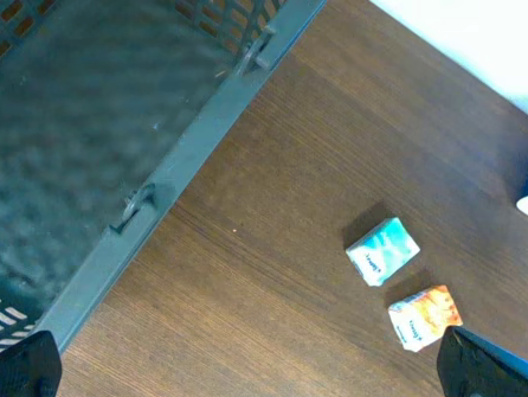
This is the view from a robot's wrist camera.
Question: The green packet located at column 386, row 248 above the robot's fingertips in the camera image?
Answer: yes

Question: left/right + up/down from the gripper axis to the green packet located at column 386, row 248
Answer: right by 160 millimetres; down by 168 millimetres

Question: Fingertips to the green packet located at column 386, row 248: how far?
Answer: 400 millimetres

